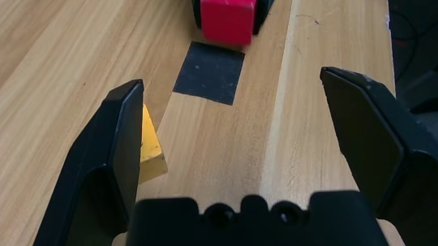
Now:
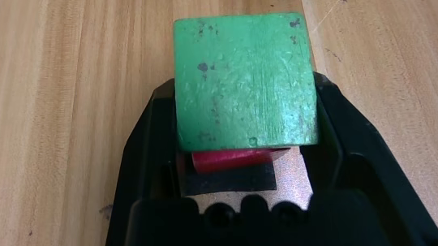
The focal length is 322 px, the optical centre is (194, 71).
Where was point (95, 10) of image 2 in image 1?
out of view
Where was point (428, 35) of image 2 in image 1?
[364, 56]
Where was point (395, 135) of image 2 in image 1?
[317, 100]
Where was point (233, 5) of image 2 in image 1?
hidden
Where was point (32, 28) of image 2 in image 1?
out of view
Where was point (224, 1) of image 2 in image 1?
hidden
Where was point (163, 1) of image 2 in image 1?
out of view
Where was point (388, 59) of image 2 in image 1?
[331, 61]
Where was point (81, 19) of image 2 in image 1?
out of view
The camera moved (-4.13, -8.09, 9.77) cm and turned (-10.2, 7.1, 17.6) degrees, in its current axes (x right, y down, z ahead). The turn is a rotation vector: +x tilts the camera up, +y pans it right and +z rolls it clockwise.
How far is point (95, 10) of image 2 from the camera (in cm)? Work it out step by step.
In image 1: out of view, so can't triangulate
Depth: about 20.5 cm
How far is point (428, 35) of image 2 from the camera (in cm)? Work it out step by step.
In image 1: (364, 56)
Lens distortion: small
Corrected for the turn = (364, 56) rotated by (10.2, -7.1, -17.6) degrees = (301, -44)
Shift in x = 301 - 428 = -127 px
Pixels from centre = 301 - 194 = 107 px
Depth = (focal length * move right - pixels from centre * move ahead) / shift = (322 * (-4.13) - 107 * 9.77) / (-127) = (-1329.86 - 1045.39) / (-127) = -2375.25 / (-127) = 18.7 cm
